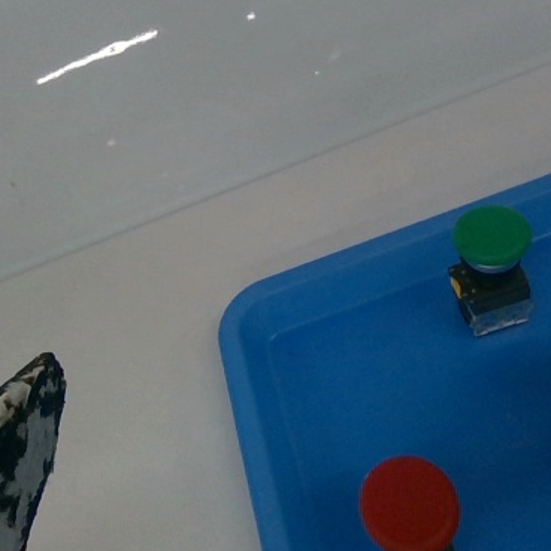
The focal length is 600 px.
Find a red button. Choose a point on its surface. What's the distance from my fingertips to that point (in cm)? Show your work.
Where the fingertips would meet: pixel (310, 372), depth ≈ 10.0 cm
Red button: pixel (409, 508), depth ≈ 22.6 cm
Forward = object depth - fingertip depth = 22.6 - 10.0 = 12.6 cm
Right of the fingertips ≈ 4.9 cm
Down from the fingertips ≈ 8.1 cm
Total distance = √(forward² + right² + down²) = √(12.6² + 4.9² + 8.1²) = 15.8 cm
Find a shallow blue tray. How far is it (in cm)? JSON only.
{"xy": [357, 366], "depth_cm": 35.3}
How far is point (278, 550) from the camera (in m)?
0.270
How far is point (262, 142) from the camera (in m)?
0.496
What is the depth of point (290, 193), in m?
0.475
